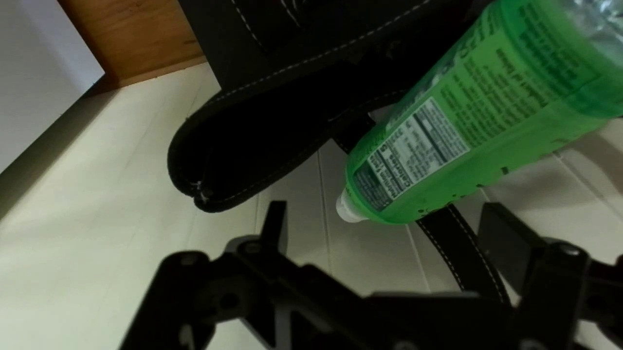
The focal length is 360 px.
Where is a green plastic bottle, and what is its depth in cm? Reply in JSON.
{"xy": [520, 90], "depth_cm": 13.3}
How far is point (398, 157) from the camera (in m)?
0.19
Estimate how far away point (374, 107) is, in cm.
23.2
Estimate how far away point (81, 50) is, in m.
0.84
